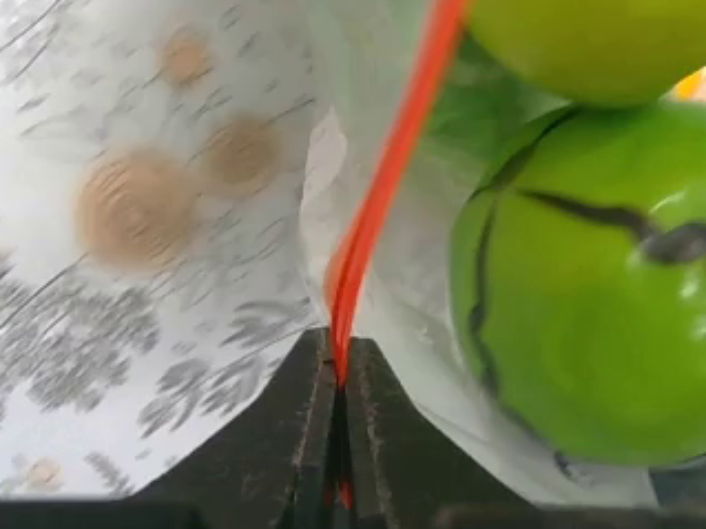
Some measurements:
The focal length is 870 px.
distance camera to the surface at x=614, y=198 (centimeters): 15.3
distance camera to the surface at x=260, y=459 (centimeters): 9.0
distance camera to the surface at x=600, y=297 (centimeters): 15.1
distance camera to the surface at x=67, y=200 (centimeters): 27.8
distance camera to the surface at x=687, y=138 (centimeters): 15.9
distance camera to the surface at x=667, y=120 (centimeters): 16.2
